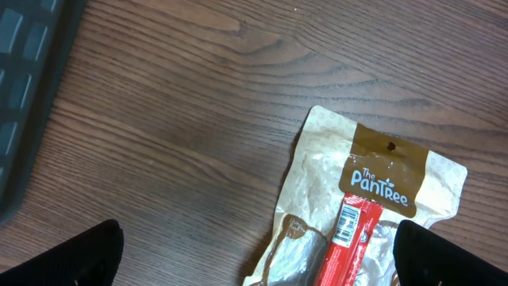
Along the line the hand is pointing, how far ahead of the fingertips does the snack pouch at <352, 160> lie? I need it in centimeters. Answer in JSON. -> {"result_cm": 12.0}
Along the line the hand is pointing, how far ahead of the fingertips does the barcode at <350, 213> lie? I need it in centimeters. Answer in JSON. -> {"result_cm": 9.3}
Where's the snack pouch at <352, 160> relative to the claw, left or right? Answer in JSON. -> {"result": "right"}
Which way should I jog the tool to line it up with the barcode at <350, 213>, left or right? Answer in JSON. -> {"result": "right"}
